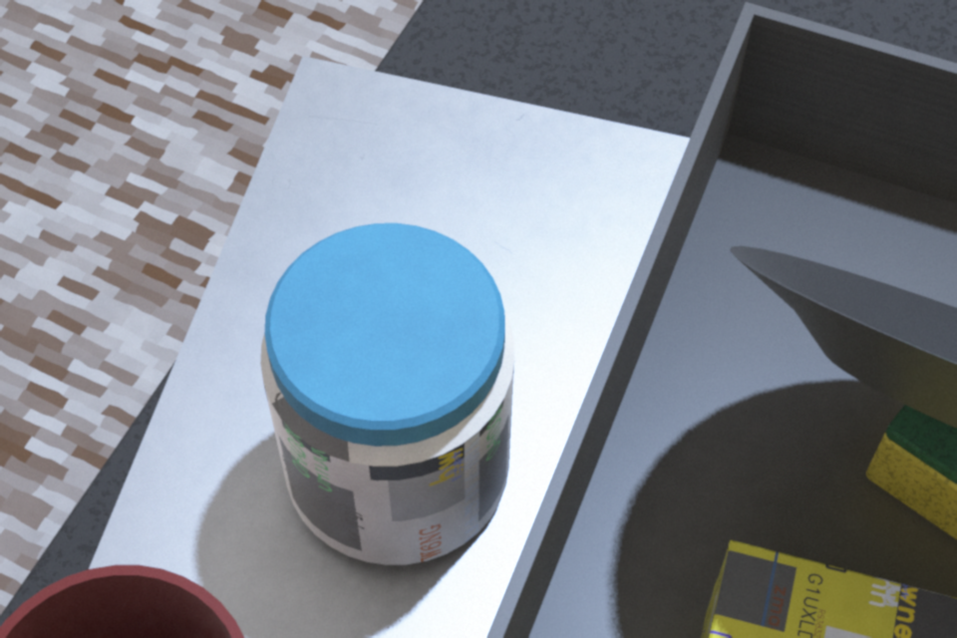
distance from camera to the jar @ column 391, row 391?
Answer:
Around 48.5 centimeters
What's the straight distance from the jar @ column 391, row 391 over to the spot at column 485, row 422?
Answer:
Around 3.5 centimeters
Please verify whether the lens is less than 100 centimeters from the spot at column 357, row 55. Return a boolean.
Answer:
False
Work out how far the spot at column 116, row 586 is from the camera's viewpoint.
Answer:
Around 45.3 centimeters
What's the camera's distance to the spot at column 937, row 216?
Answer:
Around 64.1 centimeters
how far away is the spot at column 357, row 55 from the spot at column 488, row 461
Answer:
Around 141.3 centimeters
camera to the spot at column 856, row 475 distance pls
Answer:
Around 58.3 centimeters
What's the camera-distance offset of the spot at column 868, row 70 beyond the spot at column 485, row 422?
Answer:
Around 10.0 centimeters
